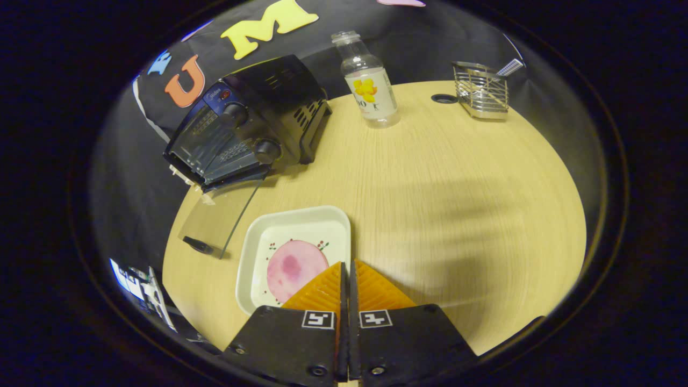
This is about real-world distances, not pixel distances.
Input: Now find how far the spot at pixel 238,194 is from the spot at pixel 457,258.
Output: 35.4 cm.
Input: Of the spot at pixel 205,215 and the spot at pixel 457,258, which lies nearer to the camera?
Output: The spot at pixel 457,258.
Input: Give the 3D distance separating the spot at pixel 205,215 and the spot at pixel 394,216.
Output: 40.3 cm.
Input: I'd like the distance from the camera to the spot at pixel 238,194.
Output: 29.2 cm.
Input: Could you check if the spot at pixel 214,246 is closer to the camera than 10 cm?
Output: No.
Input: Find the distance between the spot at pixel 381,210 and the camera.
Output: 16.7 cm.
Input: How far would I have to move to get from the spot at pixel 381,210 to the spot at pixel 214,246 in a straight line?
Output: 28.5 cm.
